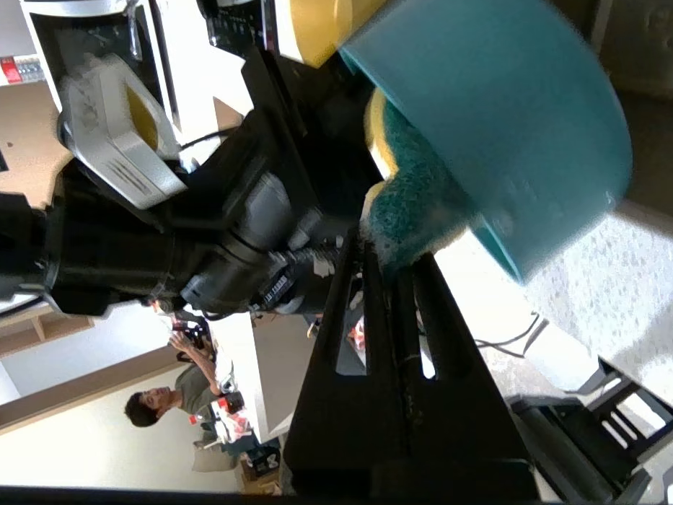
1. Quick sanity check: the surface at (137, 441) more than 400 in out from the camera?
no
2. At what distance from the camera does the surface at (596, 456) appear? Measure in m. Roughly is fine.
0.63
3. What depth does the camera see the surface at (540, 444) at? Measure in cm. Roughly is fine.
51
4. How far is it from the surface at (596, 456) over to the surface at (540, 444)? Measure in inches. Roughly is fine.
8
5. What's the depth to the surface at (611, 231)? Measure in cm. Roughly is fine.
27
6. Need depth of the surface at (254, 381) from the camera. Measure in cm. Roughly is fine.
166
